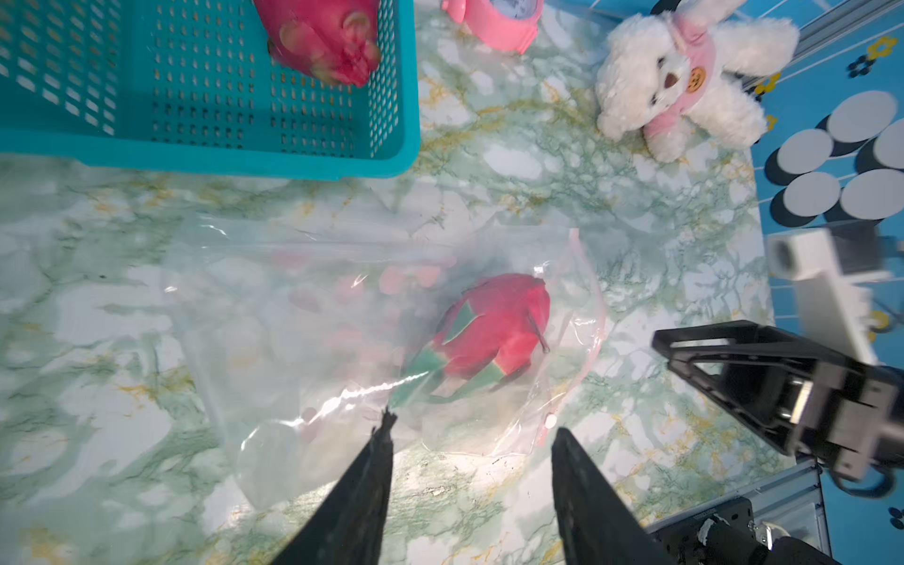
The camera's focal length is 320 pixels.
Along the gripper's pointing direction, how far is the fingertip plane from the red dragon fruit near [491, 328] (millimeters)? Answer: 170 mm.
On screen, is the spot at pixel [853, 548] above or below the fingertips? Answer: Below.
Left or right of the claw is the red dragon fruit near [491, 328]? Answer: Right.
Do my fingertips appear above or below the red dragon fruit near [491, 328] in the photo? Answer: Below.
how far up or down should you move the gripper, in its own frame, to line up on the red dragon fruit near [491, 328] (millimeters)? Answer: 89 mm down.
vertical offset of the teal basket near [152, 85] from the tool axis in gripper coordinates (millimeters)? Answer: 95 mm up.
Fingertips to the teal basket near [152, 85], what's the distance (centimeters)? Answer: 40.1 cm.
